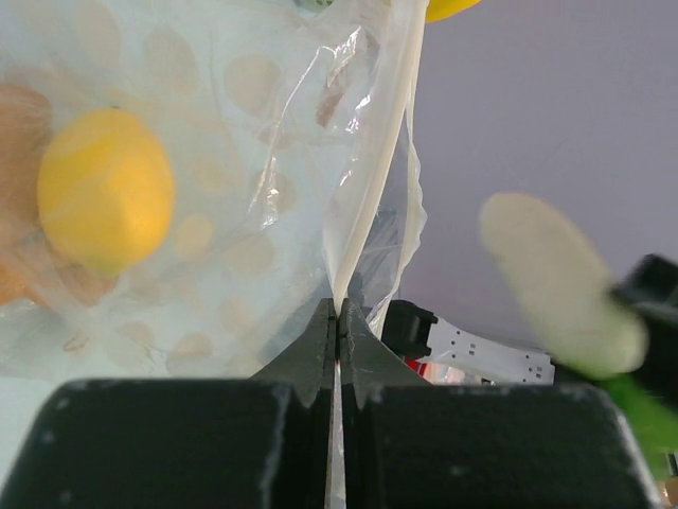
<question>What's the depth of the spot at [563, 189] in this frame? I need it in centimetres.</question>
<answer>Looks like 70.8 cm.</answer>
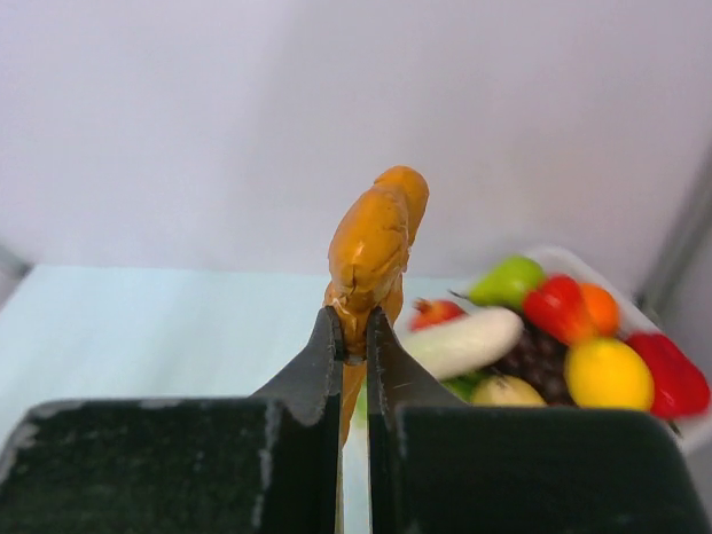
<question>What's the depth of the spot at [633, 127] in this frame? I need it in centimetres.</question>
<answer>Looks like 44.2 cm.</answer>
